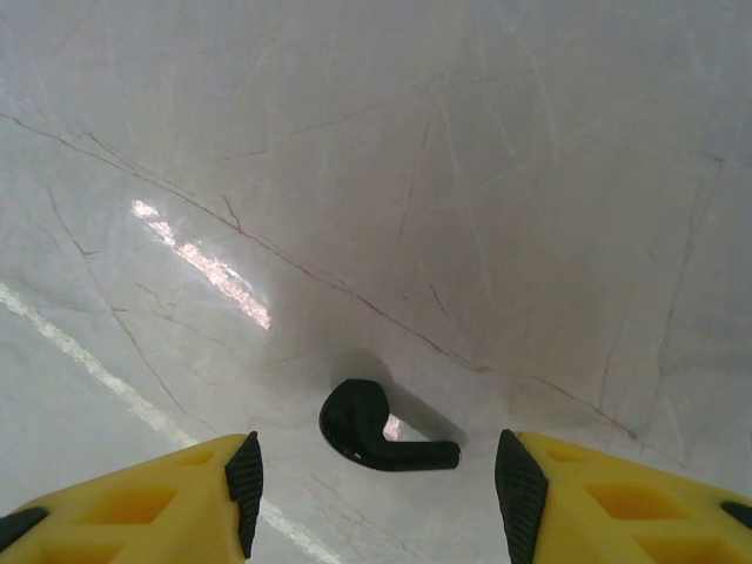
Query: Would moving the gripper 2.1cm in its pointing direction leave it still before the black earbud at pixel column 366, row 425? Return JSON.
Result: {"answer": false}
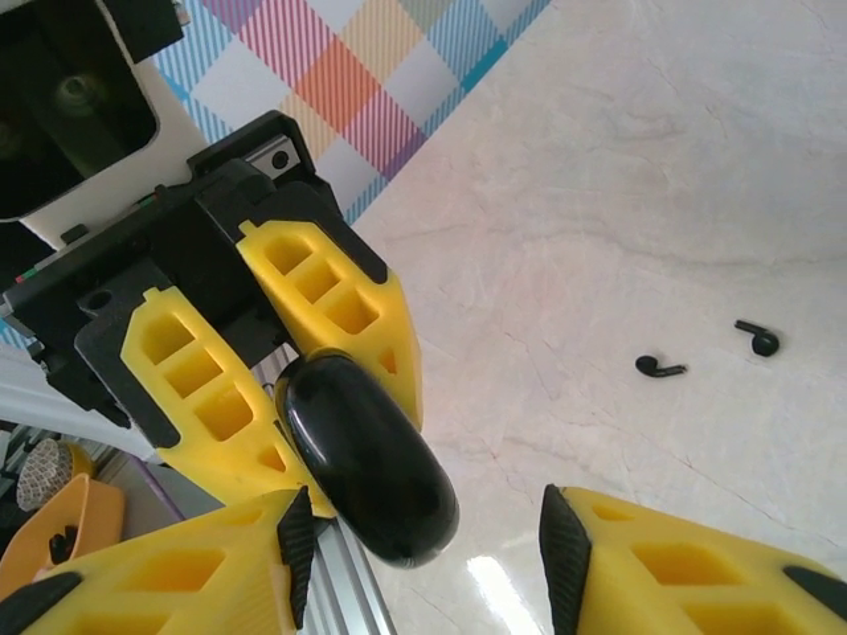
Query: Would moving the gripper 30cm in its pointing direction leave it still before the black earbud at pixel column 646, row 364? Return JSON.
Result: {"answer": false}
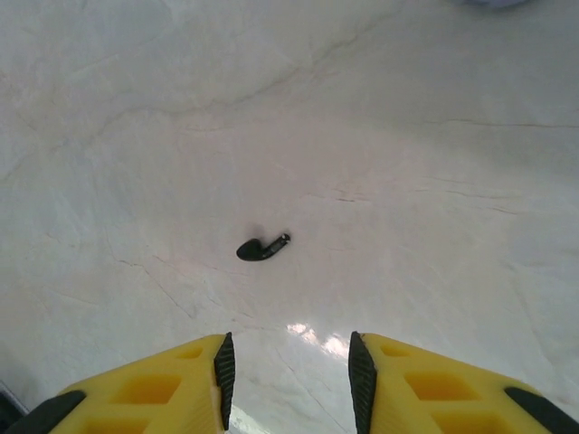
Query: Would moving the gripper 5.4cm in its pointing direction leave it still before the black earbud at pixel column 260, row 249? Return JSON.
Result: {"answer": true}
